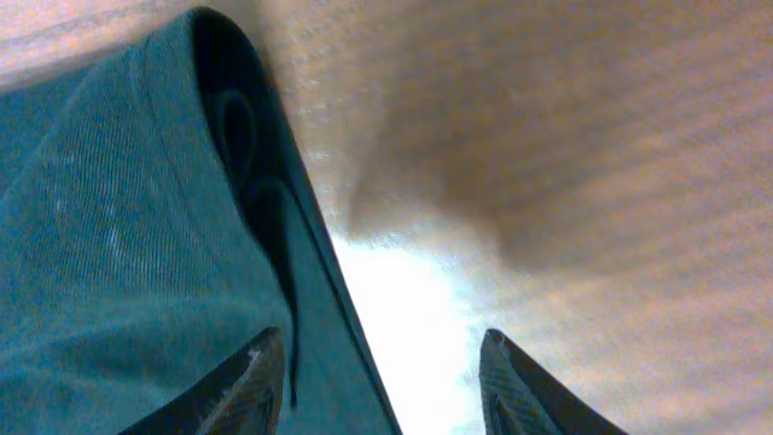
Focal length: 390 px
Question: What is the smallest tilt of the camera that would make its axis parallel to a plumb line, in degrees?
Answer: Approximately 16°.

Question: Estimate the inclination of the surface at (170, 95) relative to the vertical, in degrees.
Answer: Approximately 89°.

